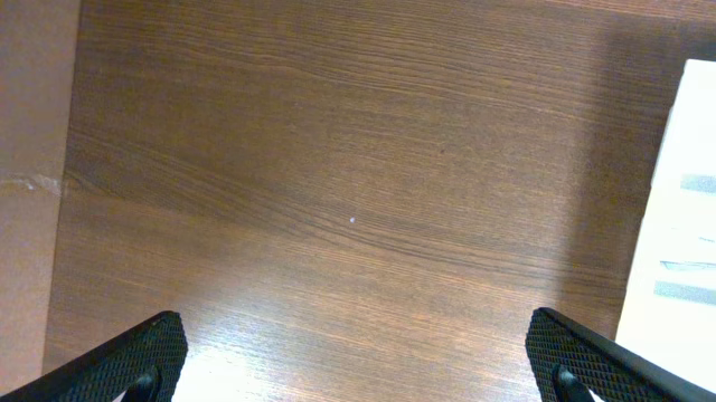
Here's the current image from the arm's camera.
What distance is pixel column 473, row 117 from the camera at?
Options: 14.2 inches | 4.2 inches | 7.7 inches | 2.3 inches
14.2 inches
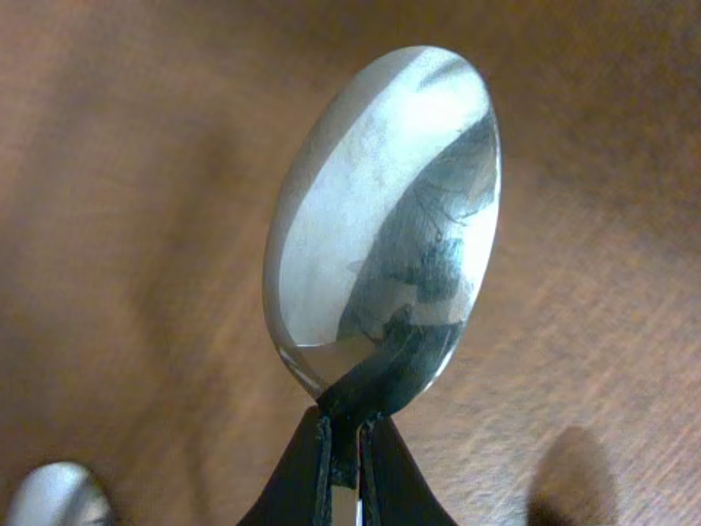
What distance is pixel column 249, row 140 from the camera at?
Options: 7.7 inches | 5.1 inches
5.1 inches
